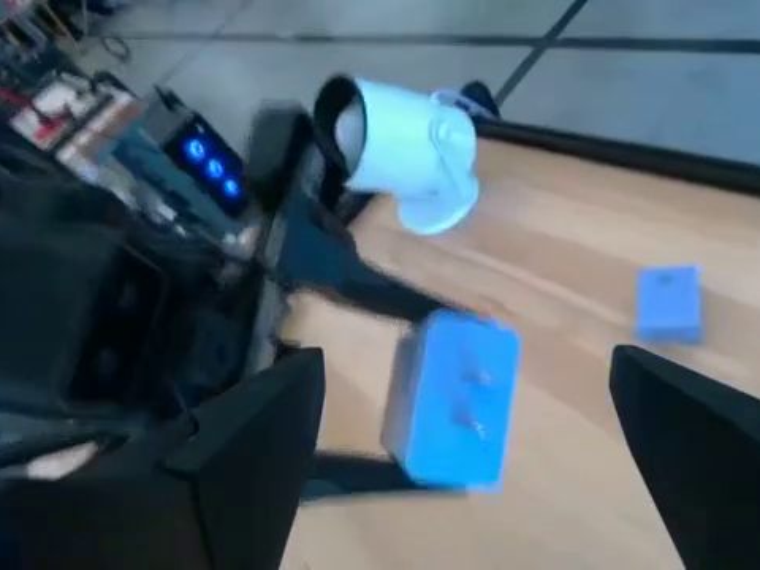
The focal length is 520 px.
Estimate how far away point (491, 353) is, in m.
0.146
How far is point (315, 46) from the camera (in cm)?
342.7
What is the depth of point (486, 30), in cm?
253.5
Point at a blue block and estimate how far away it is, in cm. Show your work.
Position in the image: (668, 319)
Endpoints: (669, 268), (669, 341)
Apparent size = 341 − 268 = 73 px
Real size ≈ 5.8 cm
Distance from the camera = focal length × real size ÷ apparent size = 520 × 5.8 ÷ 73 = 41.3 cm
